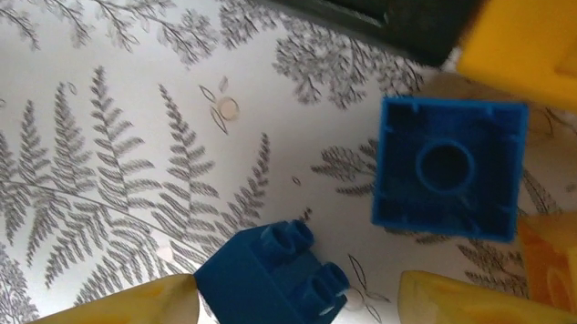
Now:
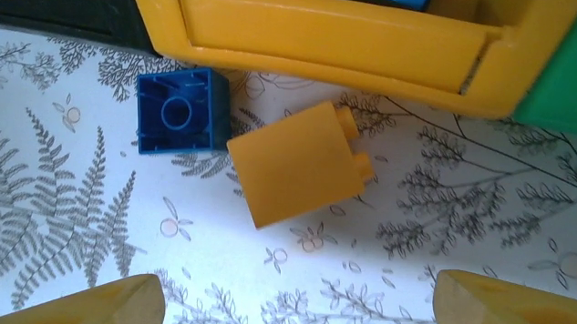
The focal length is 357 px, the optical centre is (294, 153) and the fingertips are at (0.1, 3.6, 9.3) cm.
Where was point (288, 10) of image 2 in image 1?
out of view
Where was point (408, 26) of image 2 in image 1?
out of view
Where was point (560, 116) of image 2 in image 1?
out of view
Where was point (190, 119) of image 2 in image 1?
[468, 183]
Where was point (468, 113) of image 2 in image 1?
out of view
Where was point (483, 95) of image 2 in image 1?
out of view
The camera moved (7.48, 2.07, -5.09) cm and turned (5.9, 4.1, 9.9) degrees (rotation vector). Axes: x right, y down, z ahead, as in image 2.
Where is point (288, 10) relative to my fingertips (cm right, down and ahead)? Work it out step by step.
In image 1: out of view, so can't triangulate
Depth by eye ≈ 10.4 cm
Right of the camera = (x − centre x) × depth ÷ focal length = (288 − 294) × 10.4 ÷ 357 = -0.2 cm
Down from the camera = (y − centre y) × depth ÷ focal length = (10 − 153) × 10.4 ÷ 357 = -4.2 cm
Offset = (right, down, depth) − fingertips = (-0.2, -4.2, 10.4) − (0.1, 3.6, 9.3) = (-0.3, -7.8, 1.1) cm
If I closed now, would that point be between the fingertips? no
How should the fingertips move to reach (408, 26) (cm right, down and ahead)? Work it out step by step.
In image 1: out of view, so can't triangulate
Depth by eye ≈ 9.8 cm
Right of the camera = (x − centre x) × depth ÷ focal length = (408 − 294) × 9.8 ÷ 357 = 3.1 cm
Down from the camera = (y − centre y) × depth ÷ focal length = (26 − 153) × 9.8 ÷ 357 = -3.5 cm
Offset = (right, down, depth) − fingertips = (3.1, -3.5, 9.8) − (0.1, 3.6, 9.3) = (3.0, -7.1, 0.5) cm
If I closed now, would that point be between the fingertips? no
